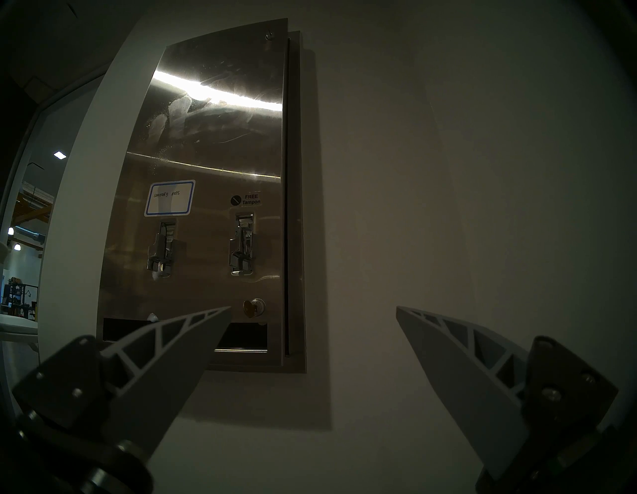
Question: Estimate how far the spot at pixel <529, 295> lies from the spot at pixel <323, 278> in the physical scene.
[1] 12.6 inches
[2] 6.2 inches
[3] 25.4 inches
[4] 51.5 inches
Answer: 1

Question: What distance separates the spot at pixel <529, 295> from the camera?
[1] 6.5 inches
[2] 12.6 inches
[3] 3.4 inches
[4] 1.7 inches
Answer: 2

Question: Depth ordering question: the spot at pixel <414, 168> in front of the spot at pixel <150, 321> relative to the camera?
[1] No
[2] Yes
Answer: 1

Question: Is the camera more than 7 inches away from the spot at pixel <178, 166>?
[1] Yes
[2] No
Answer: 1

Question: Measure how far the spot at pixel <150, 321> and the spot at pixel <184, 115> are from each other.
[1] 22.8 inches
[2] 13.8 inches
Answer: 2

